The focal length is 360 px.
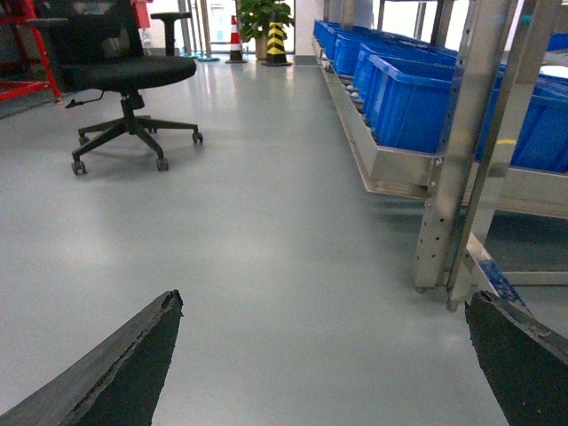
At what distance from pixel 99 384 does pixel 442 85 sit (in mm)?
812

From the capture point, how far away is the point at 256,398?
68.4cm

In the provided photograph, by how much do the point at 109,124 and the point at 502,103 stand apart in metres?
1.773

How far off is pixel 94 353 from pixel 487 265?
770 millimetres

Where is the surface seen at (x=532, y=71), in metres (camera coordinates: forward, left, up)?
(0.582, -0.401, 0.248)

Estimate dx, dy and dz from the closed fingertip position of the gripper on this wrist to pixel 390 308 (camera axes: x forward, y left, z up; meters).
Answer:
(0.783, -0.242, -0.194)

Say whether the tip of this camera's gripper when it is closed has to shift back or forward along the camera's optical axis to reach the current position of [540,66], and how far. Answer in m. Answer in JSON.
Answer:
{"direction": "forward", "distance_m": 0.488}

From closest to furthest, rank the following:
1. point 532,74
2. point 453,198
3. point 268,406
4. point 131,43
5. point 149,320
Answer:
point 149,320
point 532,74
point 268,406
point 453,198
point 131,43

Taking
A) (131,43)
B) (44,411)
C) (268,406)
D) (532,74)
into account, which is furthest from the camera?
(131,43)

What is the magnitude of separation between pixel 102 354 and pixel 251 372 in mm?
716

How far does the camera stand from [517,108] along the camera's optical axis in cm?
61.2

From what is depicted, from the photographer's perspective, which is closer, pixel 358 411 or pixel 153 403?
pixel 153 403

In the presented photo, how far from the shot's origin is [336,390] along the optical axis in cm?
69.6

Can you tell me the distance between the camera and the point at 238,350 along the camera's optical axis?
2.553 ft

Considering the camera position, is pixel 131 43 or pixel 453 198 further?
pixel 131 43

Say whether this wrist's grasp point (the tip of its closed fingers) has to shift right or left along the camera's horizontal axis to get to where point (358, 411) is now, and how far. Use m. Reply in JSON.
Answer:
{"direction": "right", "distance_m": 0.118}

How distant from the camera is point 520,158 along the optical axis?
32.68 inches

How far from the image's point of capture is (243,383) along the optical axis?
0.710 m

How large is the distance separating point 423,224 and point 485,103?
0.964 feet

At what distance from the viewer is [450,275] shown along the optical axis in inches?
34.00

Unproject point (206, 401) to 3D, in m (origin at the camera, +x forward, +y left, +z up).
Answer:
(0.677, 0.160, -0.346)

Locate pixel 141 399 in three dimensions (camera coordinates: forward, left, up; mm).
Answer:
(82, 35, -42)

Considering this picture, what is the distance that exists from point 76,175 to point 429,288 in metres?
1.517

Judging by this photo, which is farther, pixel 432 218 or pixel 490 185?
pixel 432 218

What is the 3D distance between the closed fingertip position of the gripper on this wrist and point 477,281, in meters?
0.714

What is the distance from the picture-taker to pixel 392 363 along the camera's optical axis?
74.6 centimetres

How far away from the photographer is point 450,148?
71.3 cm
